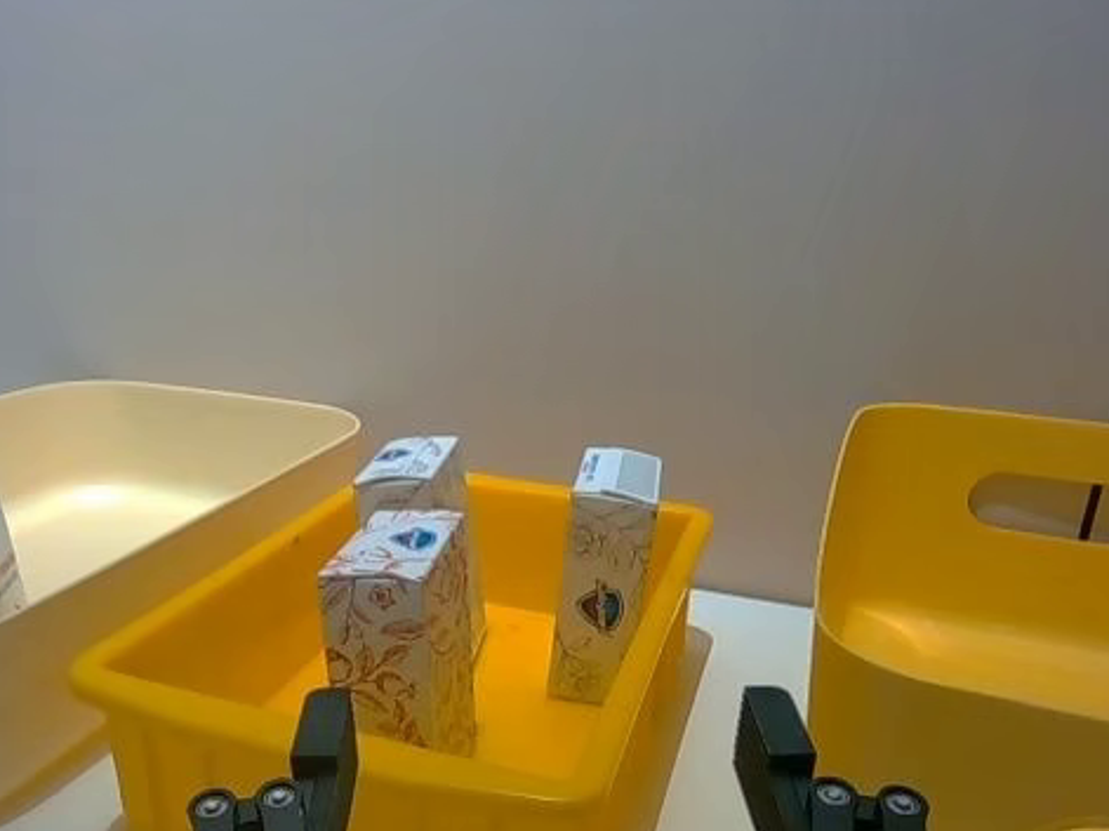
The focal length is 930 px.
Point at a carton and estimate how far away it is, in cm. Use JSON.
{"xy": [615, 495], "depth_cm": 37.1}
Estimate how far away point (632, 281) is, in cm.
48.9
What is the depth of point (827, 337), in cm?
46.5
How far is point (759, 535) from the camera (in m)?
0.515
